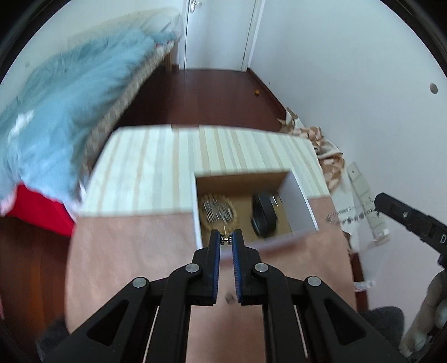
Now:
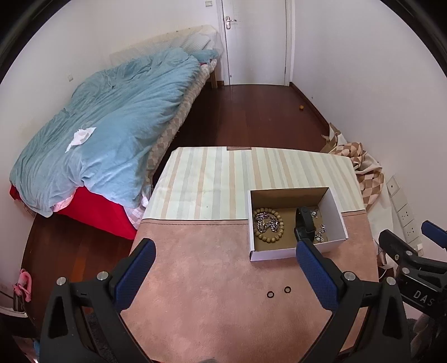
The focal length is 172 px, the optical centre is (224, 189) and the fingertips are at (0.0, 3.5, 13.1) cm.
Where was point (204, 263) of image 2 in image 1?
[147, 264]
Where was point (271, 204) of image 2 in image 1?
[222, 190]
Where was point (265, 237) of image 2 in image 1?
[216, 229]
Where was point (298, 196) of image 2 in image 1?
[254, 181]
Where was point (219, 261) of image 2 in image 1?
[164, 261]
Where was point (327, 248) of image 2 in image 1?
[292, 240]
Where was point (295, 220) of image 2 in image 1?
[252, 208]
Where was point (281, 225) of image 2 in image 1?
[235, 214]
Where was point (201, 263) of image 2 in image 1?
[144, 264]
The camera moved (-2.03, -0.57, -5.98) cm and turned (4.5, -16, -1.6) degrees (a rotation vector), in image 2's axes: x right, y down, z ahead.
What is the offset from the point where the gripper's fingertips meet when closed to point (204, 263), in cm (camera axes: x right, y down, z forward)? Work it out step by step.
Same point in image 1: (147, 264)
Lens distortion: too large to triangulate
Depth: about 31.4 cm
Right of the camera: about -4.0 cm
Down from the camera: about 14.5 cm
From the fingertips = (right, down, depth) - fingertips = (-4.0, 14.5, 31.4) - (0.0, 3.5, 13.1) = (-4.0, 11.0, 18.3) cm
Is that point where the fingertips would close? no
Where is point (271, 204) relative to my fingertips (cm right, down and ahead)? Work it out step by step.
Same point in image 1: (222, 190)
Lens distortion: small
With the camera's turn undone = (222, 190) rotated by (-4.5, 16, 1.6) degrees = (271, 205)
Shift in y = 205 - 204 = 1 px, too small to triangulate
Depth: about 36.1 cm
Right of the camera: about 10.2 cm
Down from the camera: about 3.3 cm
From the fingertips = (right, down, depth) - fingertips = (10.2, 3.3, 36.1) - (0.0, 3.5, 13.1) = (10.2, -0.2, 23.0) cm
Is that point where the fingertips would close? no
